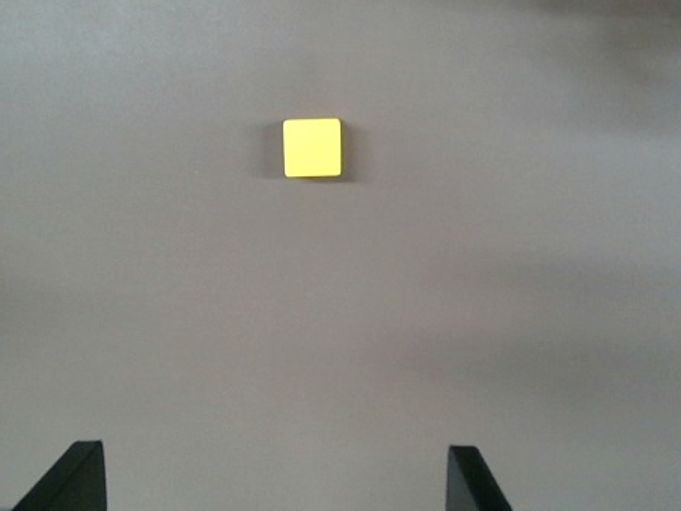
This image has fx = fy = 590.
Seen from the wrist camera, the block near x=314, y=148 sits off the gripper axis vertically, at 10.6 cm up.
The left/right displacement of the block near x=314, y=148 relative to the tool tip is 0.9 cm to the right.
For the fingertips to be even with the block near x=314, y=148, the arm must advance 36.7 cm.
